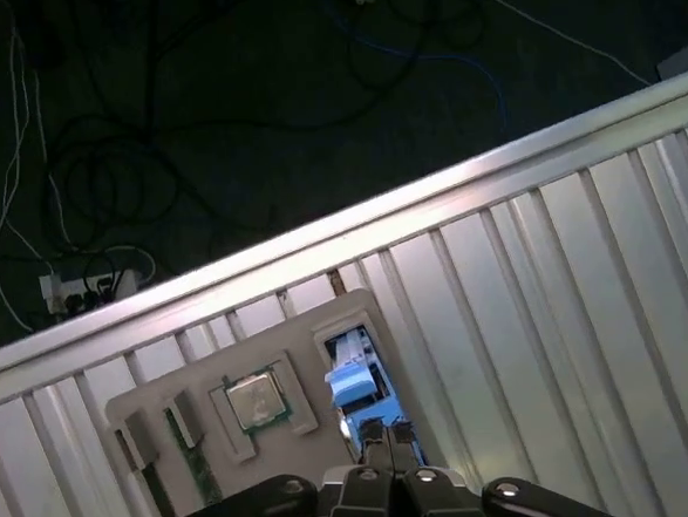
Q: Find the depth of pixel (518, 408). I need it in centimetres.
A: About 33.7 cm.
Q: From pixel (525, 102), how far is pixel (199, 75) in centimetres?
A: About 80.8 cm.
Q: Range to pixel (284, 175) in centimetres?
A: About 113.7 cm.
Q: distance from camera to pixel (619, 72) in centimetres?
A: About 116.4 cm.
